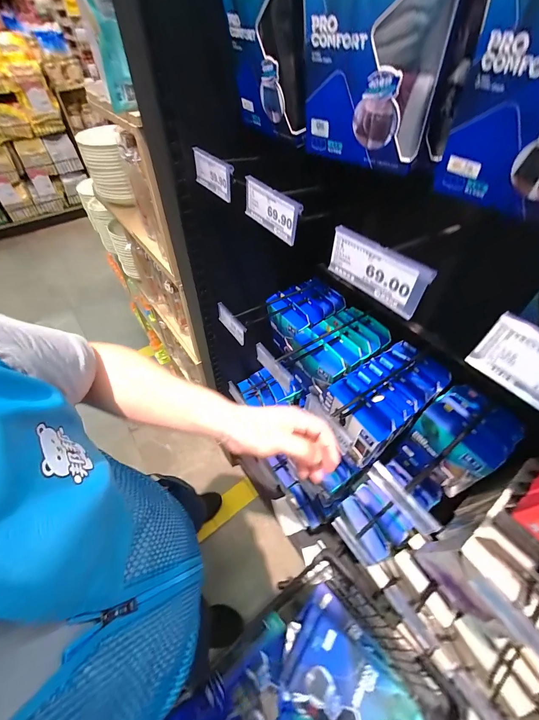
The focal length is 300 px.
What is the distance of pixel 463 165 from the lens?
276mm

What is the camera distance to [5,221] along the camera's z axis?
197.9cm

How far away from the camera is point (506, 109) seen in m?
0.229

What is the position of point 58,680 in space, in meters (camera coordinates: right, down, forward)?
(-0.143, 0.215, 0.208)

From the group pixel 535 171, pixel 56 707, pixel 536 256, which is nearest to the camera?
pixel 56 707

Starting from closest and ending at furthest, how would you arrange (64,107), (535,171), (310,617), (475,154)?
(535,171) → (475,154) → (310,617) → (64,107)

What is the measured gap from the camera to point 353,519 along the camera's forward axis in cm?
69.7

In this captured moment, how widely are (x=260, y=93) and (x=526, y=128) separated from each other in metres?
0.309

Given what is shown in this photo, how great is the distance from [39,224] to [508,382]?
2926 millimetres

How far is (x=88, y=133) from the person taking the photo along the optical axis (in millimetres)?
797

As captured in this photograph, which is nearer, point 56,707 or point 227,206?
point 56,707

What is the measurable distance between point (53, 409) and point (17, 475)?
5.8 centimetres

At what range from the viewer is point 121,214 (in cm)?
87.0

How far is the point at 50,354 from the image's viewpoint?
0.279m

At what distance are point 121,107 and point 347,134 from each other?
364mm

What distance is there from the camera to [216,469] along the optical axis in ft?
4.418

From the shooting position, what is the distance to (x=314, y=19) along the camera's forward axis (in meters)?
0.259

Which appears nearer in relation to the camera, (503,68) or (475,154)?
(503,68)

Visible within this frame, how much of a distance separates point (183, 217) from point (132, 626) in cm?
53.1

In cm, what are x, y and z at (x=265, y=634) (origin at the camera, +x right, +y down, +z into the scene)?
(-1.0, 53.7, 61.1)

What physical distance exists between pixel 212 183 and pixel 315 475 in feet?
1.425

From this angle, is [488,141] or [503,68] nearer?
[503,68]

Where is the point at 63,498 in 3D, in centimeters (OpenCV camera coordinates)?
(-15.8, 10.5, 22.8)
